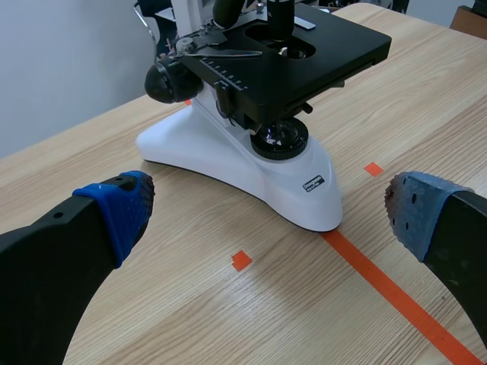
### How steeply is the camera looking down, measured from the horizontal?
50 deg

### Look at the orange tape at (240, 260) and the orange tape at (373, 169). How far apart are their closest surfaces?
7.7 inches

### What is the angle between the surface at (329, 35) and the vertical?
89 deg

